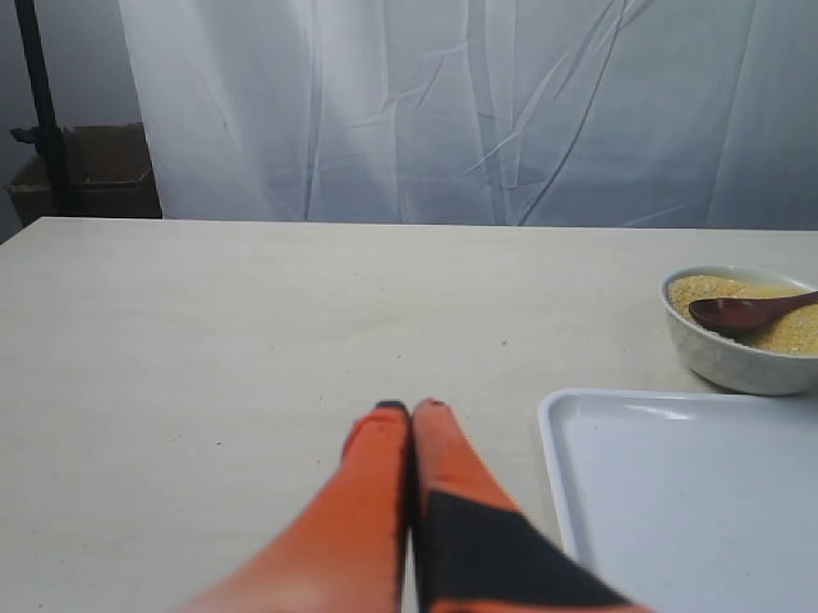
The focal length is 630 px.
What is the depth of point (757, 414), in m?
0.429
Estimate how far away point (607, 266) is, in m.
0.640
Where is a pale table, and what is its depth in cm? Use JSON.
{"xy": [230, 358], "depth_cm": 49.6}
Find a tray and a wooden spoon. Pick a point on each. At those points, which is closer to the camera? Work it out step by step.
Tray: pixel (690, 499), depth ≈ 36.7 cm
Wooden spoon: pixel (748, 312), depth ≈ 47.9 cm
Compare the depths: 36.7 < 47.9
Closer: tray
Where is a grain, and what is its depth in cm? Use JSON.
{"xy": [695, 290], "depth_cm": 50.2}
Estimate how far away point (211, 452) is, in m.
0.407
